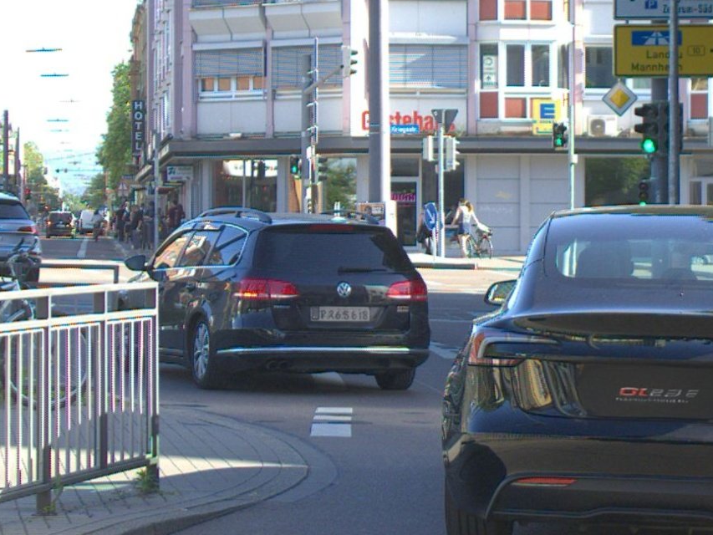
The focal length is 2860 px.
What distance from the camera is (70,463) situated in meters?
12.3

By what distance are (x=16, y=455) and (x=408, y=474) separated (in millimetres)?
4136

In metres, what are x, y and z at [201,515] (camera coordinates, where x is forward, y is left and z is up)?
(13.03, 0.71, -1.12)

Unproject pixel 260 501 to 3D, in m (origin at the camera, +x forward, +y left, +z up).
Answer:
(13.76, 0.46, -1.11)

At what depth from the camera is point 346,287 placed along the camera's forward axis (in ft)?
71.7

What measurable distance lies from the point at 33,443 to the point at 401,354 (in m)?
10.2

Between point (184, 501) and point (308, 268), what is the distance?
8470 millimetres

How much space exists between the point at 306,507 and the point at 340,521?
1.78 feet

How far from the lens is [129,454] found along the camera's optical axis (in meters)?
13.0

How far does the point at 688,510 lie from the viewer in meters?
10.7

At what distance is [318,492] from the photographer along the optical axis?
14345 mm

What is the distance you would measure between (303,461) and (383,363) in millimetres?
5851

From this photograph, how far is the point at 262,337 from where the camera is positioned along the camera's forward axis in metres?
21.9

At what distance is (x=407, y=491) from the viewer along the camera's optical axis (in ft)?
48.7

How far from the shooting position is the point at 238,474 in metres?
15.0

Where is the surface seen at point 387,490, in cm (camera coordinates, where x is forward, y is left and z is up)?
(1470, -16, -113)

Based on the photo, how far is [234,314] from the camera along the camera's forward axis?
22023 mm
